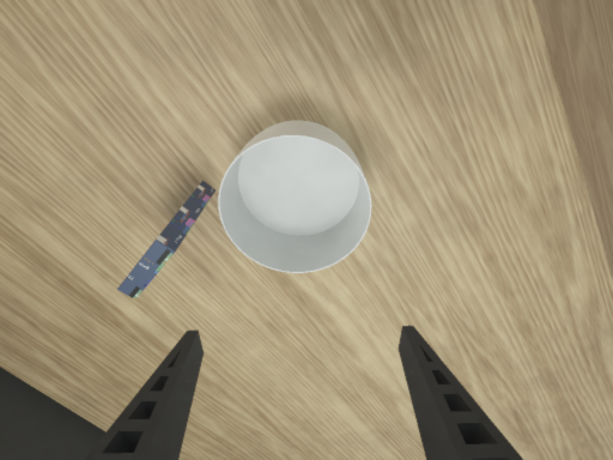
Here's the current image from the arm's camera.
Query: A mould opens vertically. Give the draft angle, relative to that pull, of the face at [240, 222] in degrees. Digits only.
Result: 2
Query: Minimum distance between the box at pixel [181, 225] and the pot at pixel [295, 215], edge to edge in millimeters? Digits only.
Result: 24
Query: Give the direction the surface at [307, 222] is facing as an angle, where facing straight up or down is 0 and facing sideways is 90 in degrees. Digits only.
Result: 0
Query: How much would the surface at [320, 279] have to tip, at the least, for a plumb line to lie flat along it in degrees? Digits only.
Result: 90
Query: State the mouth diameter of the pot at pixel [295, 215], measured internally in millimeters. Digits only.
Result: 139
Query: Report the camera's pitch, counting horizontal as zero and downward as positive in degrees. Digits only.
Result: 60
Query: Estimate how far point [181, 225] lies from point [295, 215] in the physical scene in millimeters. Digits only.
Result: 134
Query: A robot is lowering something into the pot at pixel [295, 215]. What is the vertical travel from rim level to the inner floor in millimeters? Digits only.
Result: 68
